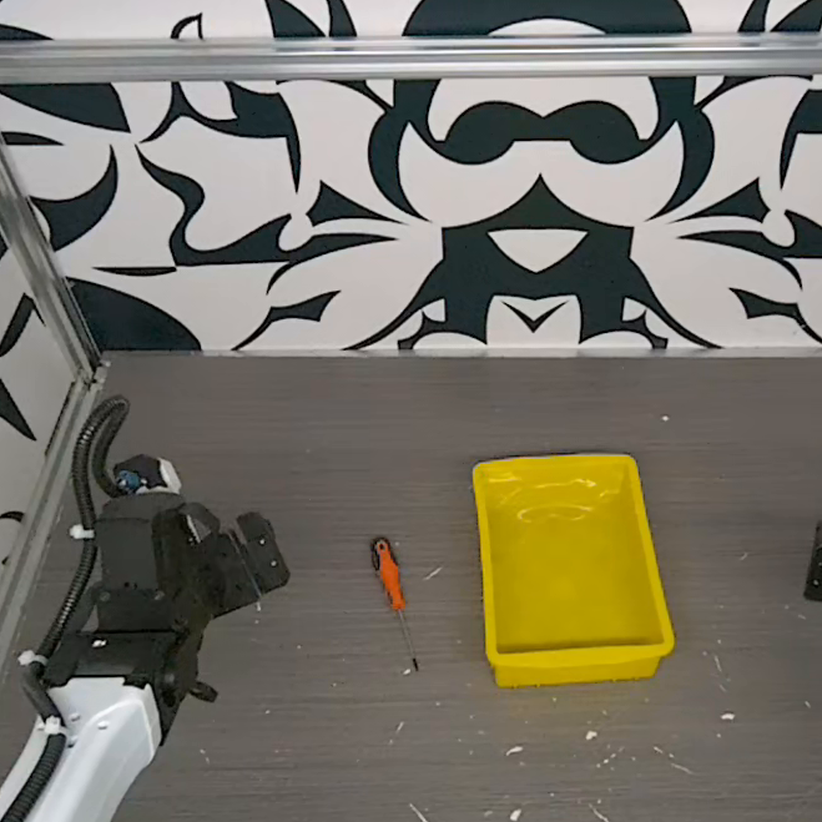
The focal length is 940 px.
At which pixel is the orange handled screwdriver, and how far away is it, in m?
(393, 584), 1.003 m
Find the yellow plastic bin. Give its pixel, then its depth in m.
(573, 578), 1.025 m
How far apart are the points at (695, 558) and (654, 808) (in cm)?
28.2
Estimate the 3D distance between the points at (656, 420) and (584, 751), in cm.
43.7
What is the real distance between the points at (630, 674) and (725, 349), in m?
0.529
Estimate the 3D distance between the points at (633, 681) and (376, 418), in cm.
49.1
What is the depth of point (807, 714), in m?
0.926
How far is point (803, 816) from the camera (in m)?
0.863
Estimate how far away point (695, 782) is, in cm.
88.3
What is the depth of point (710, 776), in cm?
88.9
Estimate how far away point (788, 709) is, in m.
0.928
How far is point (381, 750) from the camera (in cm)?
90.2
